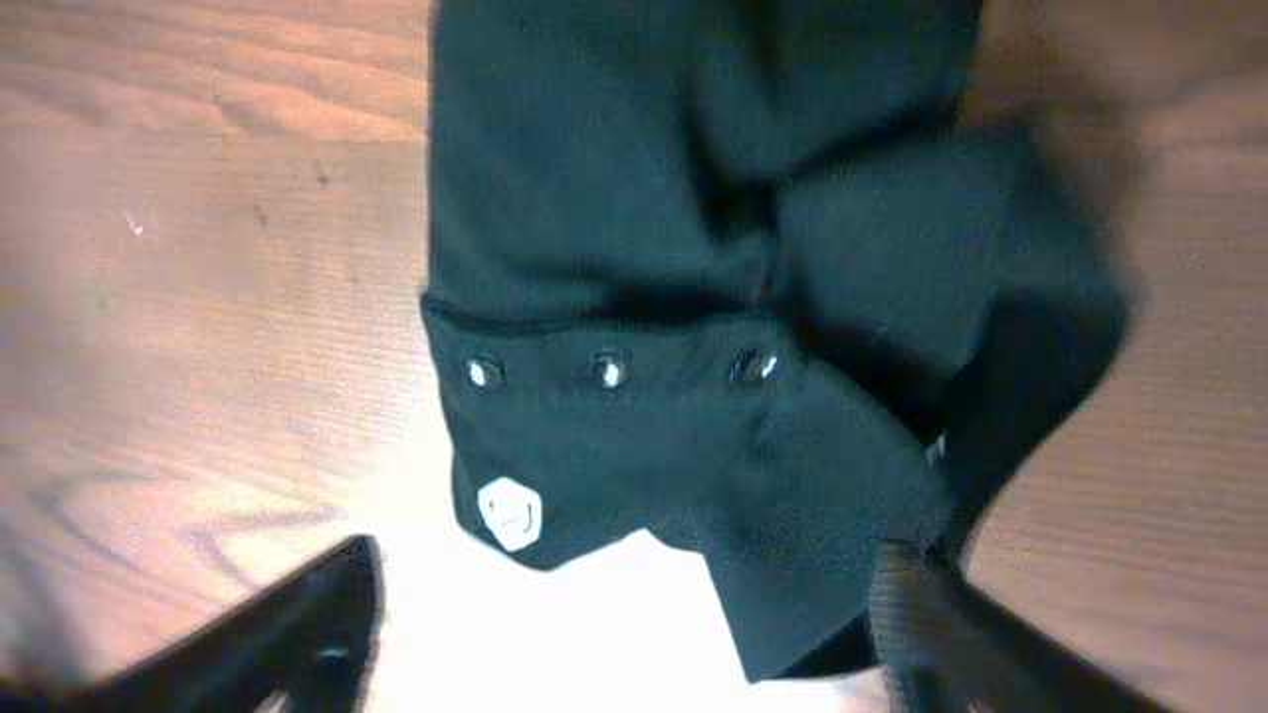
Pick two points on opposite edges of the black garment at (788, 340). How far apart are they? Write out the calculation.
Real size ≈ 19.6 cm
Endpoints: (430, 340), (1118, 340)
Size in pixels = 1118 - 430 = 688 px
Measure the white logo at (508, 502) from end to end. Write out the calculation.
Real size ≈ 2.4 cm
Endpoints: (497, 479), (529, 543)
Size in pixels = √((529 - 497)² + (543 - 479)²) = 72 px
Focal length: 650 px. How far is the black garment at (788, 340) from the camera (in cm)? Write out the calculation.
Depth = focal length · real size / size in pixels = 650 · 19.6 / 688 = 18.5 cm
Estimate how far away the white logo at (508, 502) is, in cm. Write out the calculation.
Depth = focal length · real size / size in pixels = 650 · 2.4 / 72 = 21.7 cm
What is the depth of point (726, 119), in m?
0.169
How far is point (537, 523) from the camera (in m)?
0.213
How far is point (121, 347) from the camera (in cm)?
32.5
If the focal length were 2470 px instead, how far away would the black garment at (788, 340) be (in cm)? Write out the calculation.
Depth = focal length · real size / size in pixels = 2470 · 19.6 / 688 = 70.4 cm
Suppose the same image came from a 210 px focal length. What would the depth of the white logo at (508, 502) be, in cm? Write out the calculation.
Depth = focal length · real size / size in pixels = 210 · 2.4 / 72 = 7.0 cm
